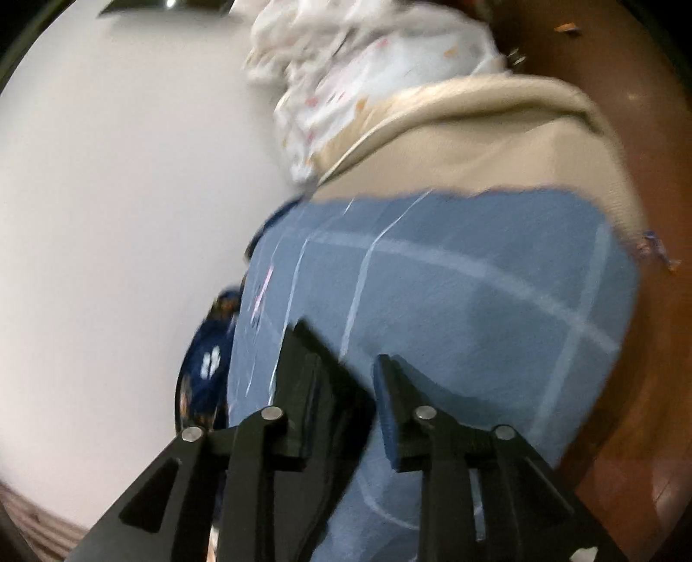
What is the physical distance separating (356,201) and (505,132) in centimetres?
17.0

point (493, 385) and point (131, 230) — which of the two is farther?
point (131, 230)

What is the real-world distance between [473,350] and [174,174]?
702 millimetres

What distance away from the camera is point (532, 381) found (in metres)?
0.072

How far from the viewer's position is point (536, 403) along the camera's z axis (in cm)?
6.9

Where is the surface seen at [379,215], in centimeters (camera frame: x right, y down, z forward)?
(2.6, -5.4, 18.3)

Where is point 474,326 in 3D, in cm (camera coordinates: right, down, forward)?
(5.0, 1.3, 9.3)

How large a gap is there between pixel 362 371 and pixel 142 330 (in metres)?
0.673

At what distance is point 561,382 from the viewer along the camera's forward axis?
65mm

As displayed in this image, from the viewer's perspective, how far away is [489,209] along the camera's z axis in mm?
111

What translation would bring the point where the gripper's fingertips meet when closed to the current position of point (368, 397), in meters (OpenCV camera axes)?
(0.012, 0.020, 0.004)

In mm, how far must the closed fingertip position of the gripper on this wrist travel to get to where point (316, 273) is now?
109

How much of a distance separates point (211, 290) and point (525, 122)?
690mm

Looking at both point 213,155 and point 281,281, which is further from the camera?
point 213,155

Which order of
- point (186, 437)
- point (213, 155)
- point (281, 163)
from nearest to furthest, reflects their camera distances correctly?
point (186, 437), point (213, 155), point (281, 163)

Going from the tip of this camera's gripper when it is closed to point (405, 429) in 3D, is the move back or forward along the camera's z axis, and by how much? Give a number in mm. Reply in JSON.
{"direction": "back", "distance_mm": 56}

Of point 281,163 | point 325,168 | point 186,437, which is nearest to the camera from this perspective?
point 186,437

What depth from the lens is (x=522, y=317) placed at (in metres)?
0.081

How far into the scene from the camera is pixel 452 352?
98mm

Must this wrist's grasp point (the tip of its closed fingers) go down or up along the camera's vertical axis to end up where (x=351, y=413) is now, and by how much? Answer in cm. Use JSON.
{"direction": "down", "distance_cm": 2.8}

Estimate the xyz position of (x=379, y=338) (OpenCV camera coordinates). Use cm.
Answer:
(1.9, 2.5, 13.6)

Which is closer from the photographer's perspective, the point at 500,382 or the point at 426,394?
the point at 500,382

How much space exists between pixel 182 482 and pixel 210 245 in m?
0.637

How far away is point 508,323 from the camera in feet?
0.274

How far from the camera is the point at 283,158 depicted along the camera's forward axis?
24.42 inches

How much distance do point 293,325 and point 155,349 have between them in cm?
57.0

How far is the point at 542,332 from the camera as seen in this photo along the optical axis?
75mm
